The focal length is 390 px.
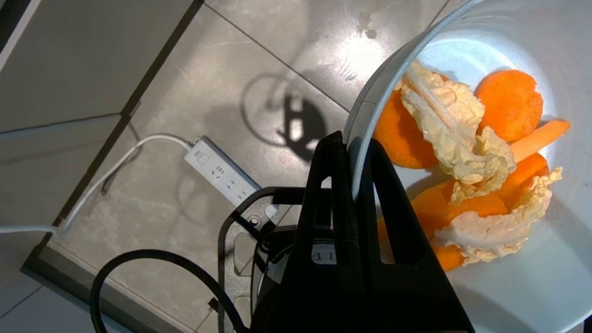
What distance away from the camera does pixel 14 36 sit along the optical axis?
348 mm

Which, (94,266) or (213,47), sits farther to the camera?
(94,266)

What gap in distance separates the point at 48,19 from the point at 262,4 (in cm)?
43.3

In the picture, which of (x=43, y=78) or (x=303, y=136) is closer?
(x=43, y=78)

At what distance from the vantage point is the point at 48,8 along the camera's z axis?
1.181ft

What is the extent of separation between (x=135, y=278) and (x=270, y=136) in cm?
44.0

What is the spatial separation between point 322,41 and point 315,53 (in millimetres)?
25

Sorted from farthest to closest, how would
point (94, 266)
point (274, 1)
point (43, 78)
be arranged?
1. point (94, 266)
2. point (274, 1)
3. point (43, 78)

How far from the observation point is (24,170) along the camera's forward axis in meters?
0.50

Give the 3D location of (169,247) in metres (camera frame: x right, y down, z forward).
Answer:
(-0.274, 0.176, 0.845)

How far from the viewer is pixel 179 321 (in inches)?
34.86

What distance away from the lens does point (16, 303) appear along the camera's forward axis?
27.32 inches

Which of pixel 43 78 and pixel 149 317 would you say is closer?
pixel 43 78

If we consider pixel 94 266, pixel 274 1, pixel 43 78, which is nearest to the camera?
pixel 43 78

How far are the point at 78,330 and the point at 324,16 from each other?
0.76m

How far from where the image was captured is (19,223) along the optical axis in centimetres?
60.1

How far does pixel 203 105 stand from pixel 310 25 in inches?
10.28

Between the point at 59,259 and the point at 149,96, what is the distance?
42.2 centimetres

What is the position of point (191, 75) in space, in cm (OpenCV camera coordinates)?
(-20.4, -17.8, 76.2)

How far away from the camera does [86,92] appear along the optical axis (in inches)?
20.76

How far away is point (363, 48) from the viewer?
74.0 cm

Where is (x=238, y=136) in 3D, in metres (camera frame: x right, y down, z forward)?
(-0.116, -0.060, 0.785)

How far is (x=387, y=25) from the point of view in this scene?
0.73 metres
